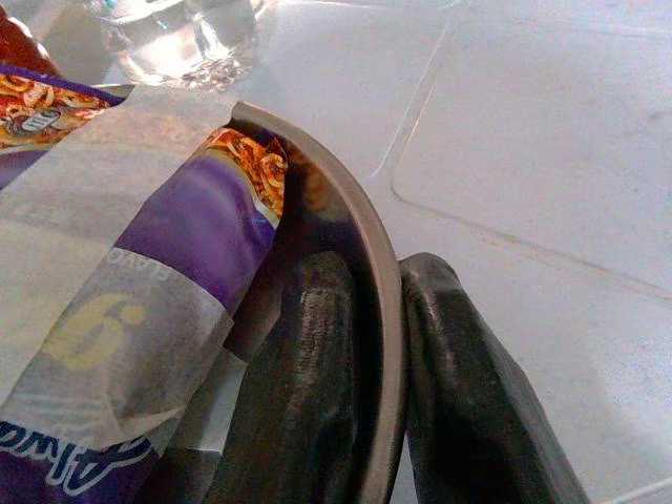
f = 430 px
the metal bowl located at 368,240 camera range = 0.089 m
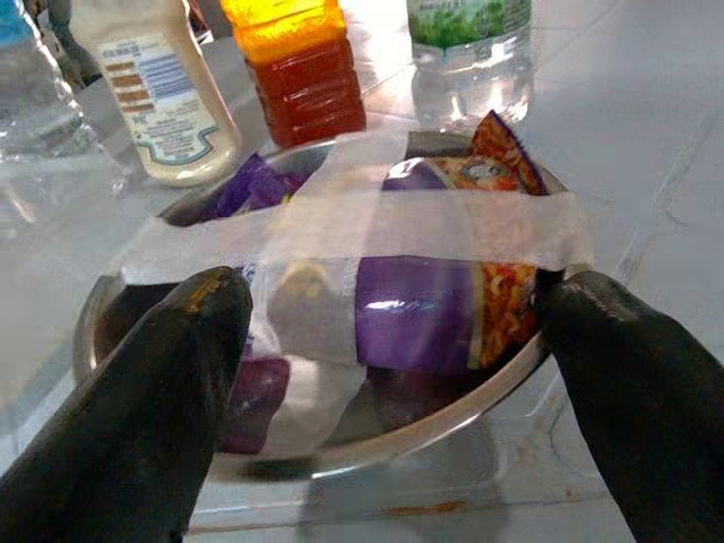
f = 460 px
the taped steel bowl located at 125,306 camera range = 0.133 m
